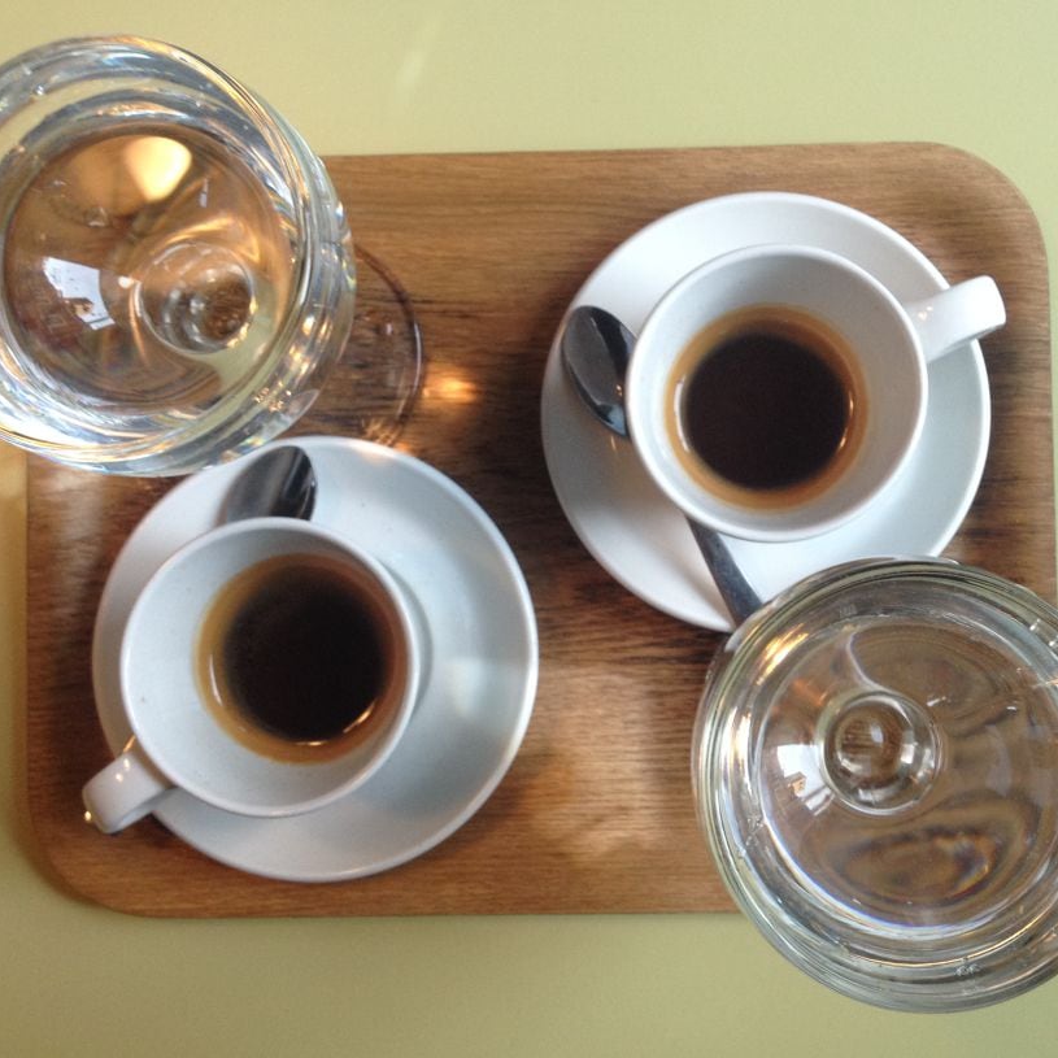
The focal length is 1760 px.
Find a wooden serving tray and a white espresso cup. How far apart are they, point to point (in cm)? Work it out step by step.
Wooden serving tray: pixel (592, 628), depth ≈ 46.7 cm
White espresso cup: pixel (788, 386), depth ≈ 46.3 cm
Gap across the image ≈ 8.2 cm
Depth gap = 46.7 - 46.3 = 0.4 cm
Distance = √(gap across the image² + depth gap²) = √(8.2² + 0.4²) = 8.2 cm
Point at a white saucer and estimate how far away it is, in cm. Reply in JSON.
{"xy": [447, 706], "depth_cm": 46.0}
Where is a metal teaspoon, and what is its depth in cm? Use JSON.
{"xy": [606, 401], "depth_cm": 45.0}
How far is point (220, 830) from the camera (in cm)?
45.9
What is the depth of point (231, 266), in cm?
45.4
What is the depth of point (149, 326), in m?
0.46
